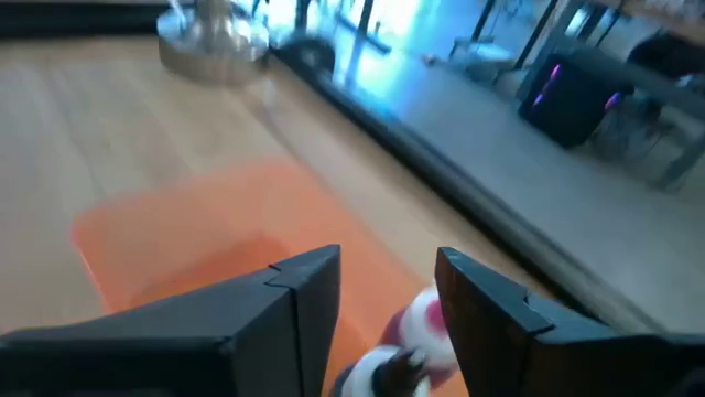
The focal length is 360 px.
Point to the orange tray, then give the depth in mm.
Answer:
(198, 238), 258 mm

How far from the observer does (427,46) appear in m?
3.155

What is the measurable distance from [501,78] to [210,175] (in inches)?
125.37

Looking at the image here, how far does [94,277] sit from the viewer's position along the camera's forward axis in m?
0.220

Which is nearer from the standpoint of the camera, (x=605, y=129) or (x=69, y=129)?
(x=69, y=129)

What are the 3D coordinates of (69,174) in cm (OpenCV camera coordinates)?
(-22.2, -2.0, 27.1)

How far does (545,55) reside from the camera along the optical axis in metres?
2.425

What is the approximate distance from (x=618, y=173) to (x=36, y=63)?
9.259 feet

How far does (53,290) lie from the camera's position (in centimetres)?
20.8

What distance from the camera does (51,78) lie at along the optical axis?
0.348 metres

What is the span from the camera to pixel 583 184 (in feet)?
6.943

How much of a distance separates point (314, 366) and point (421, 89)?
2.645 metres

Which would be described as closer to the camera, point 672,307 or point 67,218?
point 67,218

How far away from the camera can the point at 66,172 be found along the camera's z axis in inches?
10.71

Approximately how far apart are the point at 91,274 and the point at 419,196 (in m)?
0.264

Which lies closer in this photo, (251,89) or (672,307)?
(251,89)

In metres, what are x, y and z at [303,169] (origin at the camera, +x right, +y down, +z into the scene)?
(-0.053, -0.030, 0.339)

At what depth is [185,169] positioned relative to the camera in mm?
304
